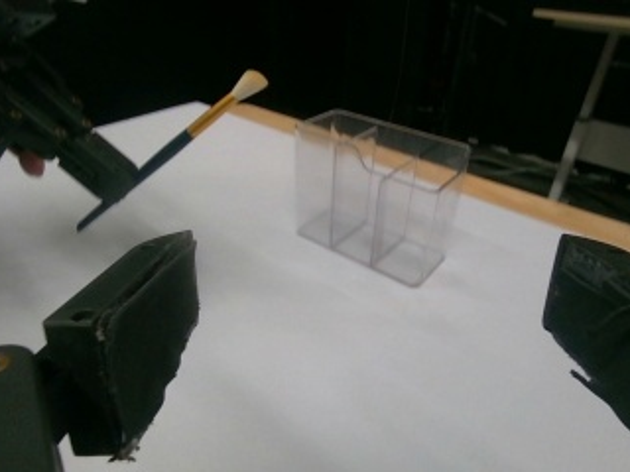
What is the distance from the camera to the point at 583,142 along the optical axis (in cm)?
148.7

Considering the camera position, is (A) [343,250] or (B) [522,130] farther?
(B) [522,130]

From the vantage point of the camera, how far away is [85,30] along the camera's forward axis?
3.708ft

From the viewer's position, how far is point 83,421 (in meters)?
0.068

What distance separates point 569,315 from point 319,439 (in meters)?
0.184

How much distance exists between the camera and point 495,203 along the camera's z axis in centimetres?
49.5

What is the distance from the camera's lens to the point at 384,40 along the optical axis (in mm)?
1391

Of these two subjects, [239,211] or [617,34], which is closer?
[239,211]

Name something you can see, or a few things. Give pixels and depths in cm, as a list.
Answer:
- brush (178, 142): 25.7 cm
- organizer (382, 195): 31.3 cm

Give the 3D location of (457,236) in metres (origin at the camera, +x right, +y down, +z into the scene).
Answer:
(0.134, 0.001, 0.398)

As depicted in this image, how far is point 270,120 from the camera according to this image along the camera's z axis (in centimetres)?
70.5

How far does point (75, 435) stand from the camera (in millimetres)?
69

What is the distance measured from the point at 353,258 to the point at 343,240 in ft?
0.057

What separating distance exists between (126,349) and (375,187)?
0.862ft

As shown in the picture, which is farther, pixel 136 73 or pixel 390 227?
pixel 136 73

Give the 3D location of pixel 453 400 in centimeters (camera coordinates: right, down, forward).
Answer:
(8.2, 9.8, 25.1)

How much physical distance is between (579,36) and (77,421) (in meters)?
2.167

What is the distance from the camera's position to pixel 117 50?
121.2 cm
